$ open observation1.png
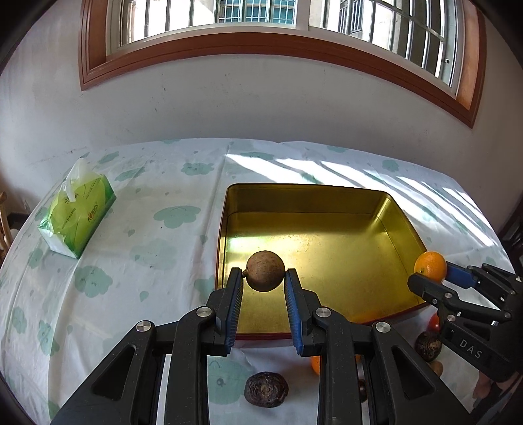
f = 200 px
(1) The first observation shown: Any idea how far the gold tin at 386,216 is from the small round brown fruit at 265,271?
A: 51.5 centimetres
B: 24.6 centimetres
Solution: B
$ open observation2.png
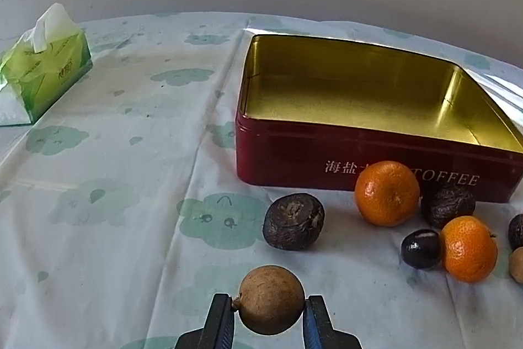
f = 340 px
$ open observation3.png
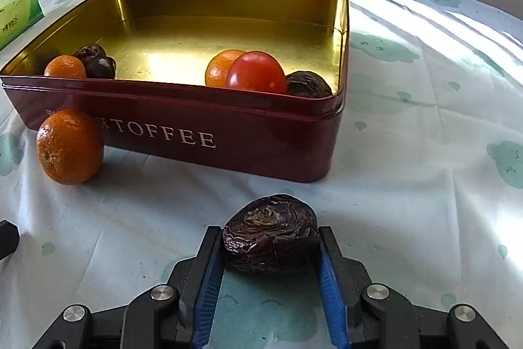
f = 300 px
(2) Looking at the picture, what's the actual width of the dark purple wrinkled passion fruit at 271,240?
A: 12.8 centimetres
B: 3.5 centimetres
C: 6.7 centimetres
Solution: B
